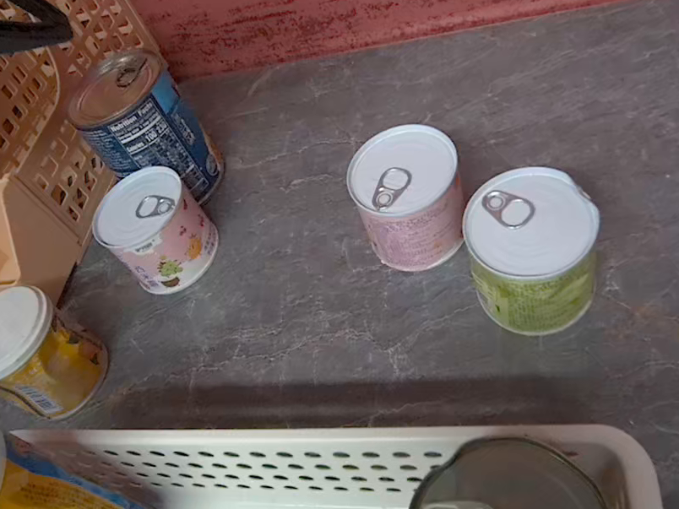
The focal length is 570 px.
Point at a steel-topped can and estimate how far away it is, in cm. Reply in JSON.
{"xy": [133, 116], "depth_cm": 43.4}
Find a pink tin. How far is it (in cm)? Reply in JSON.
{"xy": [404, 186], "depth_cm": 37.3}
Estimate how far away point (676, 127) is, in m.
0.413
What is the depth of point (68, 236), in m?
0.504
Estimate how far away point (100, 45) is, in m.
0.585
